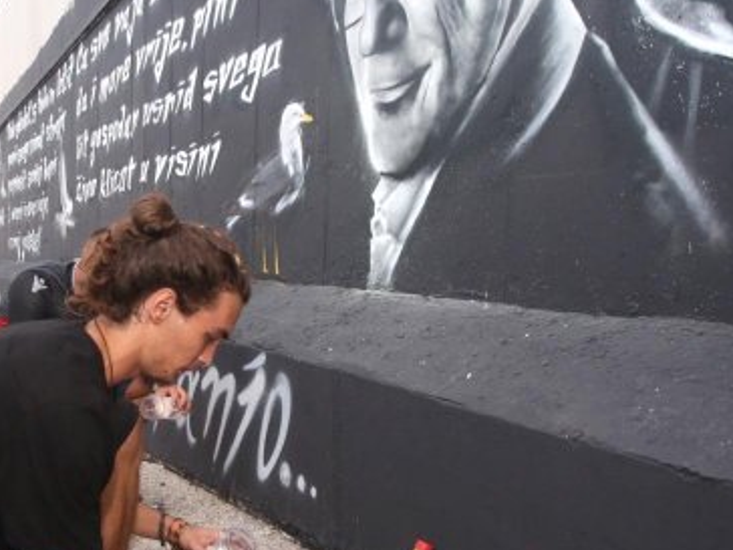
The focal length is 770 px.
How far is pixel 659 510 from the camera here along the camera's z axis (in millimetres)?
1732

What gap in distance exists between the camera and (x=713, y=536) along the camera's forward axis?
164cm

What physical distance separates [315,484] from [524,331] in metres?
1.09

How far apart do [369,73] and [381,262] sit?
2.32 ft

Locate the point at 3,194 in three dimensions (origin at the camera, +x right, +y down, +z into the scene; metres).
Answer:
(-5.43, -1.21, 10.81)

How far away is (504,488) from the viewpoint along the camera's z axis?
2085mm

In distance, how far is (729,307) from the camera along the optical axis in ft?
6.03

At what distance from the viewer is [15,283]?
2.67 m

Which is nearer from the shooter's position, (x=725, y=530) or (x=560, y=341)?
(x=725, y=530)

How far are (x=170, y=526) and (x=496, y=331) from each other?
3.61 feet

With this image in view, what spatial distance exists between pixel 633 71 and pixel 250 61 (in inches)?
84.8

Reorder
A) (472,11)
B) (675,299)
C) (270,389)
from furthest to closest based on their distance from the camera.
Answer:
(270,389)
(472,11)
(675,299)

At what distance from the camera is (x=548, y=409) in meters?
2.01

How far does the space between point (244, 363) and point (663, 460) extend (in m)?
2.04

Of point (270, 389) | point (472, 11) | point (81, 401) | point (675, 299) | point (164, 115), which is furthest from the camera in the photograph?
point (164, 115)

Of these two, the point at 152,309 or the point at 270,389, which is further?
the point at 270,389

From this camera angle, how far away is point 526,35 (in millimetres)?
2330

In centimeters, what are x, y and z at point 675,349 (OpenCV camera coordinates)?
(68, 17, 189)

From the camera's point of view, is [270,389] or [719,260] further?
[270,389]

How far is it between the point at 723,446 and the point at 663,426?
0.44 feet

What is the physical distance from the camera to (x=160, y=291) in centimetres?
154

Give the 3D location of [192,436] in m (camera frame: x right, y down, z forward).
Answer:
(-0.92, 0.84, 3.91)

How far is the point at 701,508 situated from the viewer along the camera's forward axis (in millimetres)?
1657
